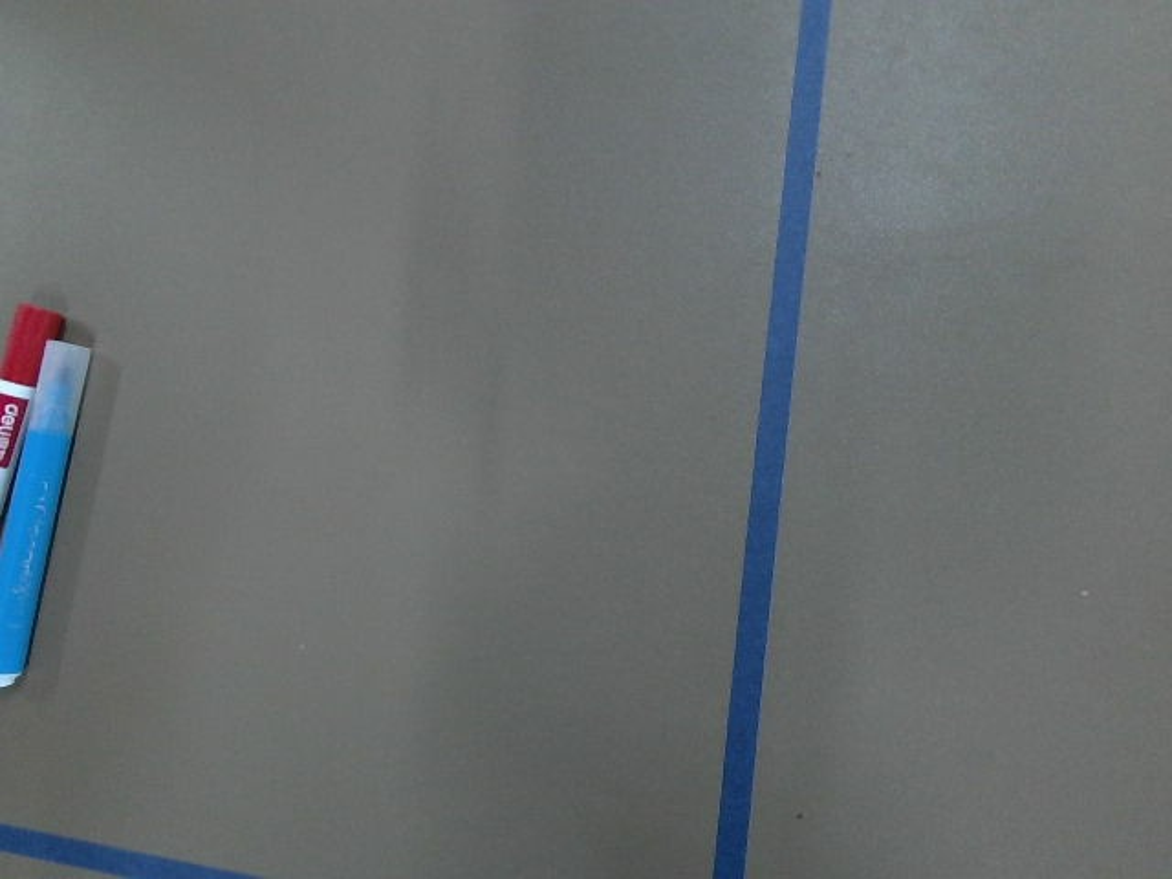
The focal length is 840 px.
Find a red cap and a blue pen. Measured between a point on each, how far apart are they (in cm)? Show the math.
Red cap: pixel (33, 325), depth ≈ 32.8 cm
Blue pen: pixel (30, 522), depth ≈ 32.1 cm
Difference in the image plane ≈ 7.6 cm
Depth difference = 32.8 − 32.1 = 0.7 cm
Straight-line distance = √(difference in the image plane² + depth difference²) = √(7.6² + 0.7²) = 7.6 cm
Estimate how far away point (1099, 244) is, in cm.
27.8
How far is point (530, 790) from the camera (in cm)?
29.1
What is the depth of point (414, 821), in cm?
29.7
